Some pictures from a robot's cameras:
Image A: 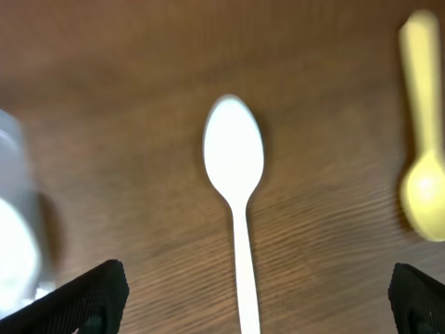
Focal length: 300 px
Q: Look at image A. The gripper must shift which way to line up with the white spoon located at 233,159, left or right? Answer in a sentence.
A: To bring the tool in line with the white spoon located at 233,159, nudge it left.
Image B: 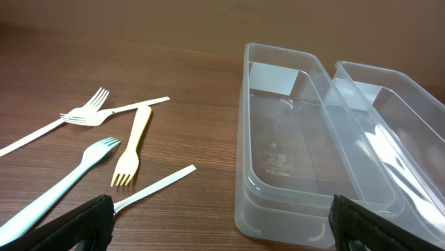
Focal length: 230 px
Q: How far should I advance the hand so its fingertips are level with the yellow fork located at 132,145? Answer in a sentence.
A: The along-axis distance from the fingertips to the yellow fork located at 132,145 works out to 0.190 m.
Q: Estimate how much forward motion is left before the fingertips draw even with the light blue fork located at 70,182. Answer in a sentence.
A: Only counting the approach direction, the light blue fork located at 70,182 is forward of the fingertip plane by 0.128 m.
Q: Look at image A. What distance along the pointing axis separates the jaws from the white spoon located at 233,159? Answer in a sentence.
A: The forward distance from the fingertips along the gripper's pointing direction to the white spoon located at 233,159 is 0.105 m.
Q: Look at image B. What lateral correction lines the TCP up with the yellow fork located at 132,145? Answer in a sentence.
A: Taken left-right from the claw, the yellow fork located at 132,145 is located 0.122 m to the left.
